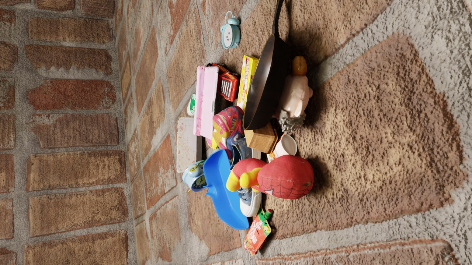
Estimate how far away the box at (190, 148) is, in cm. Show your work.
Opposite edges: (184, 117), (182, 173)
Physical size: about 21.7 cm
Size in pixels = sqrt((184 - 182)^2 + (173 - 117)^2) = 56 px
Focal length: about 340 px
Distance = focal length * physical size / size in pixels = 340 * 21.7 / 56 = 131.8 cm
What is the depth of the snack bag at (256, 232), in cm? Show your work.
Opposite edges: (270, 208), (249, 253)
Physical size: about 13.5 cm
Size in pixels = sqrt((270 - 249)^2 + (253 - 208)^2) = 50 px
Distance = focal length * physical size / size in pixels = 340 * 13.5 / 50 = 91.8 cm
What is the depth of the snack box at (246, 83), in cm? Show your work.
Opposite edges: (251, 56), (238, 106)
Physical size: about 14.8 cm
Size in pixels = sqrt((251 - 238)^2 + (106 - 56)^2) = 52 px
Distance = focal length * physical size / size in pixels = 340 * 14.8 / 52 = 96.8 cm
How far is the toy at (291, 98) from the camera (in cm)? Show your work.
Opposite edges: (305, 60), (282, 131)
Physical size: about 16.5 cm
Size in pixels = sqrt((305 - 282)^2 + (131 - 60)^2) = 75 px
Distance = focal length * physical size / size in pixels = 340 * 16.5 / 75 = 74.8 cm
